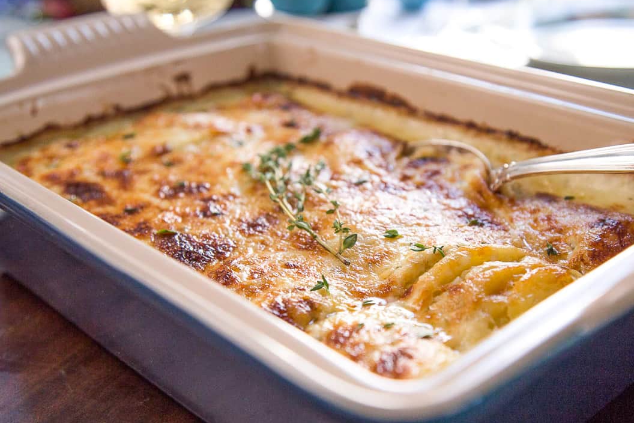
Operator: At what distance from the camera does the herb garnish at (298, 193) appear?
Robot: 38.9 centimetres
Operator: What is the distance between the camera and the point at (209, 92)?
Robot: 50.2 centimetres
Operator: distance camera the point at (257, 187)
Robot: 39.6 centimetres
Operator: Using depth, how far is the point at (473, 111) from the herb garnish at (298, 193)?
Robot: 8.4 centimetres
Operator: Report the point-to-point distance between the point at (244, 270) and the point at (257, 187).
Robot: 6.3 centimetres
Operator: please estimate depth for the point at (244, 270)
Robot: 34.0 centimetres
